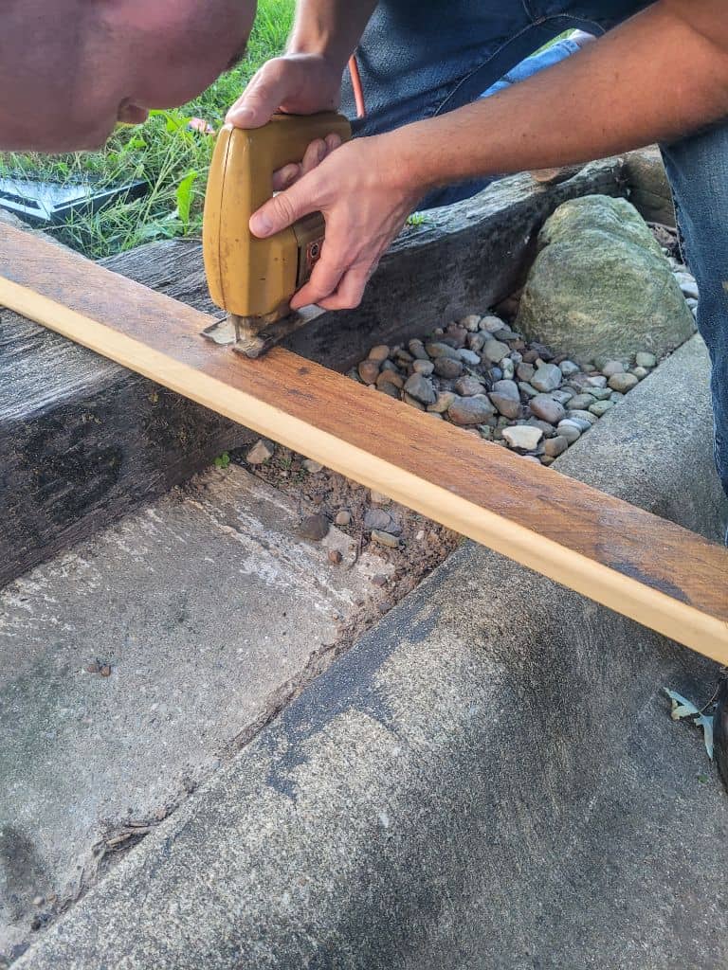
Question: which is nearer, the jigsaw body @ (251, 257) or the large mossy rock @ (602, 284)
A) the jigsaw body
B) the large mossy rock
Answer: A

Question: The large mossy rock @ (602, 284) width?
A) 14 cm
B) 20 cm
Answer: B

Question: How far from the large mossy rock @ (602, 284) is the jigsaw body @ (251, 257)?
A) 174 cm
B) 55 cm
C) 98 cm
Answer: B

